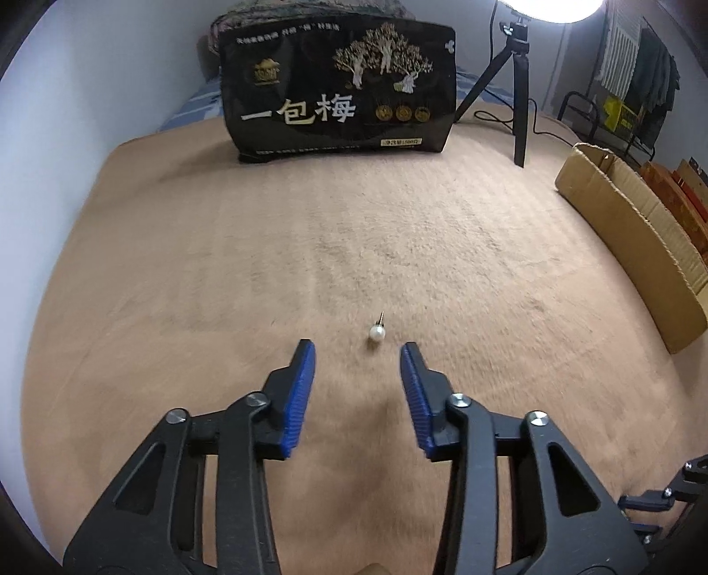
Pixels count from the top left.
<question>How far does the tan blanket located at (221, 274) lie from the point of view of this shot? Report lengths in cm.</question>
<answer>16.9</answer>
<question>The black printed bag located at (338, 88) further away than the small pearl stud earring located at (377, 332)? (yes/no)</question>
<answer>yes</answer>
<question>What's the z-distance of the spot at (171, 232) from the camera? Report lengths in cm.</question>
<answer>19.2</answer>
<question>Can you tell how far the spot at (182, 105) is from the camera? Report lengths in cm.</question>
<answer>52.4</answer>
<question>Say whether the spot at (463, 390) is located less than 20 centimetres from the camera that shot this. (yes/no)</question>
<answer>yes</answer>
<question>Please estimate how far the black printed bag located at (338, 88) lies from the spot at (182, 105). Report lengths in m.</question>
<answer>0.632</answer>
